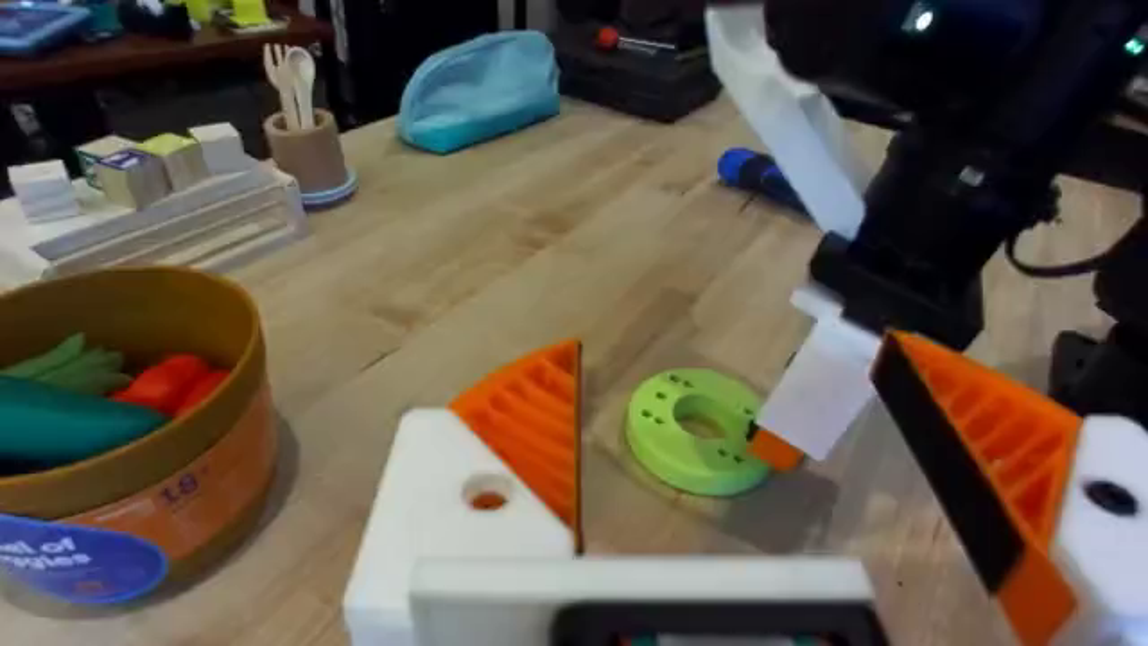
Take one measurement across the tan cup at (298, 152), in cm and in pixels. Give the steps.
True size ≈ 5.6 cm
Edges: (273, 158), (339, 143)
Apparent size = √((339 - 273)² + (158 - 143)²) = 68 px
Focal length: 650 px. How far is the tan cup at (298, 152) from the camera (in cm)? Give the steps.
Distance = focal length × true size / apparent size = 650 × 5.6 / 68 = 53.5 cm
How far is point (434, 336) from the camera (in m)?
0.454
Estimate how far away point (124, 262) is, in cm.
45.4
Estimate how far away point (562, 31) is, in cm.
88.0
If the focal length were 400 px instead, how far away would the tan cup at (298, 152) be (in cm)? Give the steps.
Distance = focal length × true size / apparent size = 400 × 5.6 / 68 = 32.9 cm
